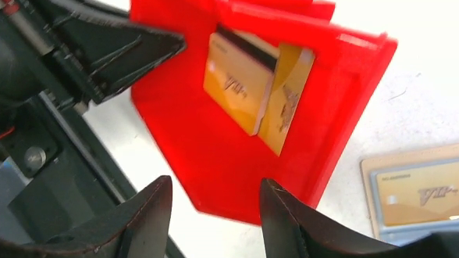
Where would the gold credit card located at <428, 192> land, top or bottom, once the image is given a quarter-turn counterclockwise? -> top
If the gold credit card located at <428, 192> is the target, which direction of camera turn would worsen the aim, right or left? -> left
